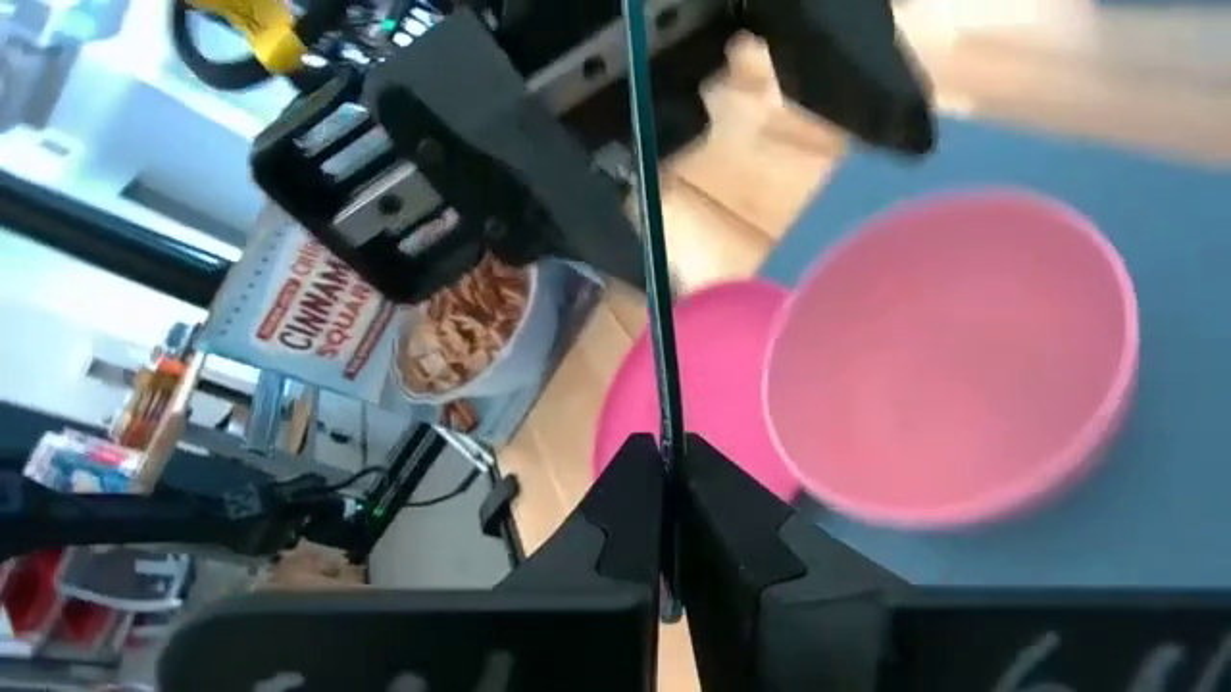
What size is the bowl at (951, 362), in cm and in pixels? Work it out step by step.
Physical size ≈ 14.7 cm
Opposite edges: (768, 358), (1137, 358)
Size in pixels = 1137 - 768 = 369 px
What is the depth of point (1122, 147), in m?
0.302
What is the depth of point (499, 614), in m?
0.034
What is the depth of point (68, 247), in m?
0.514
